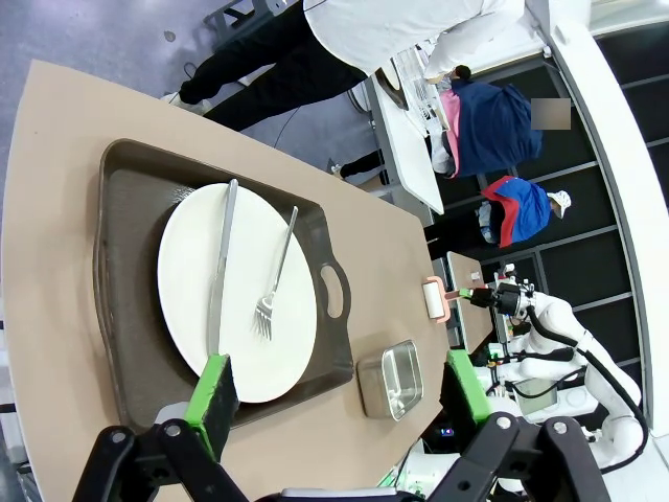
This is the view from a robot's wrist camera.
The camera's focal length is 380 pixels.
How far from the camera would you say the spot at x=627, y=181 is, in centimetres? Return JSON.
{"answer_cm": 330}
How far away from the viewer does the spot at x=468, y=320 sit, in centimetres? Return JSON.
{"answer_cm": 215}
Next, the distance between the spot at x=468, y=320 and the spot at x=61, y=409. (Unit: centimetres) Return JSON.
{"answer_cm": 219}
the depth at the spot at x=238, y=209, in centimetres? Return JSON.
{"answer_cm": 45}
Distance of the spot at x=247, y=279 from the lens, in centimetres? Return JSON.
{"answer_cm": 44}
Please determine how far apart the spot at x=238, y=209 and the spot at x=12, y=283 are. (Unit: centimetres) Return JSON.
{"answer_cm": 28}
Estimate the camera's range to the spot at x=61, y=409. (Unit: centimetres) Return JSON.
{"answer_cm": 23}
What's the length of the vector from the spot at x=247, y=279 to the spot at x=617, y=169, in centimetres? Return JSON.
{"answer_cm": 451}
